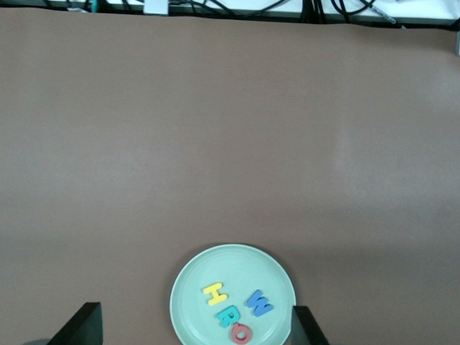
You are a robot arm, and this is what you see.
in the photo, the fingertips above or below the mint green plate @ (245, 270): below
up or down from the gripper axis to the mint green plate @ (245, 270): down
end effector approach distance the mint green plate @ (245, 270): 35 centimeters
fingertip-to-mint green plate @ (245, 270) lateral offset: right 5 centimeters
